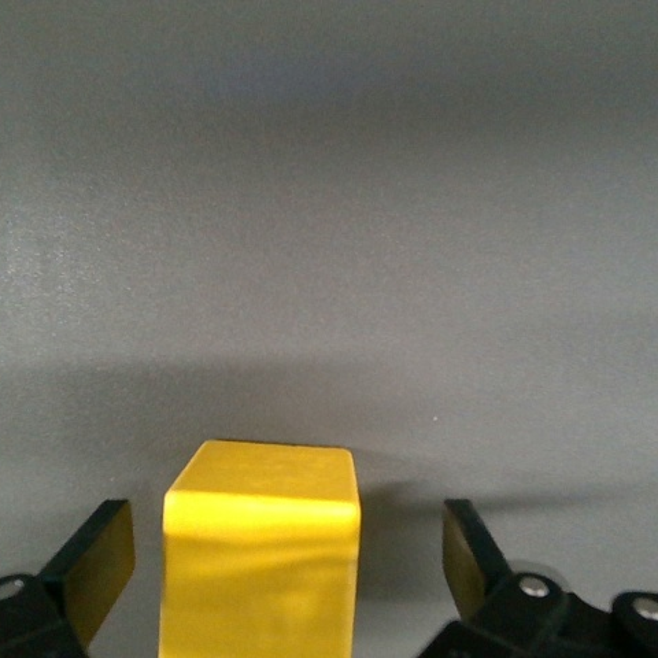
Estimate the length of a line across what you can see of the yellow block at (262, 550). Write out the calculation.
Actual size ≈ 4.6 cm
Edges: (165, 548), (357, 553)
Apparent size = √((357 − 165)² + (553 − 548)²) = 192 px
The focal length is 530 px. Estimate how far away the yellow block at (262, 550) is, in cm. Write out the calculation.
Distance = focal length × actual size ÷ apparent size = 530 × 4.6 ÷ 192 = 12.7 cm
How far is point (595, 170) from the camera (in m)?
0.170
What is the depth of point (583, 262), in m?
0.172
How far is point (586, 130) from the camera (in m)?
0.169
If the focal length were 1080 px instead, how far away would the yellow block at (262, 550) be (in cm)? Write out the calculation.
Distance = focal length × actual size ÷ apparent size = 1080 × 4.6 ÷ 192 = 25.9 cm
